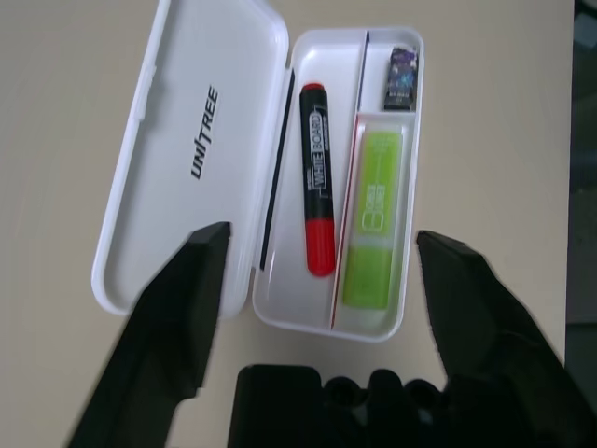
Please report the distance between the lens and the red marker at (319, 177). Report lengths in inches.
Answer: 8.8
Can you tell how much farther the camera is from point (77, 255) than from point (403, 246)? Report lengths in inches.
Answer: 2.1
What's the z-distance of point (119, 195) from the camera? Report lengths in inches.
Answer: 6.4
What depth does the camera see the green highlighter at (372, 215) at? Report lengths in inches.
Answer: 8.4
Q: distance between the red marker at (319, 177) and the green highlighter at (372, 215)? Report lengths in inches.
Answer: 1.5
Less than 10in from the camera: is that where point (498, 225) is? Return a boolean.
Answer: True
